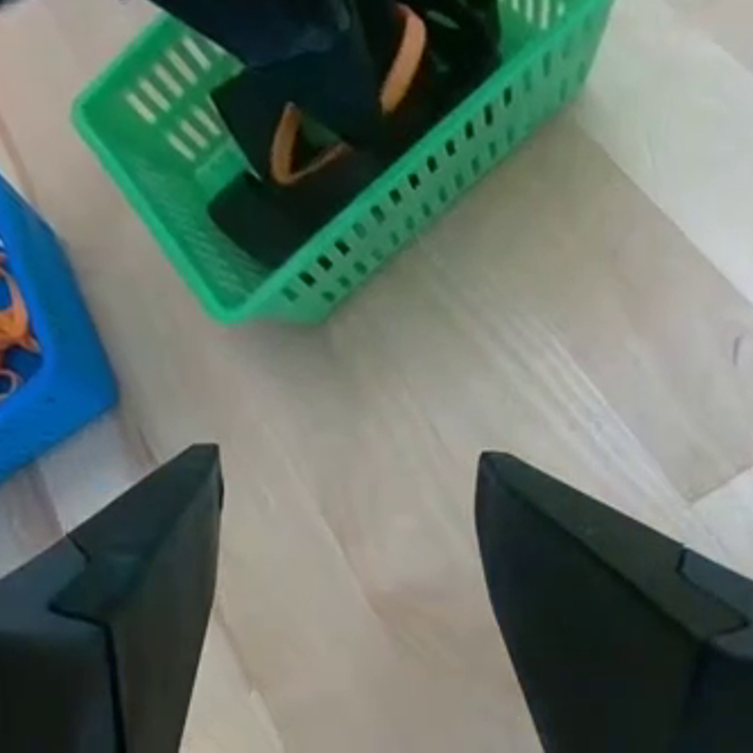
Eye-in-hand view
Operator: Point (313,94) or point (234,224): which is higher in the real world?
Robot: point (313,94)
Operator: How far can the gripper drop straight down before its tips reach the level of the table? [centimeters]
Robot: 12.5
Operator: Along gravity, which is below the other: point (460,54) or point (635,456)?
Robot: point (635,456)
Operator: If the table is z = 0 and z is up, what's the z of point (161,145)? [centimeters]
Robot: 3.0
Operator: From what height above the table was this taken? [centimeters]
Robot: 23.0
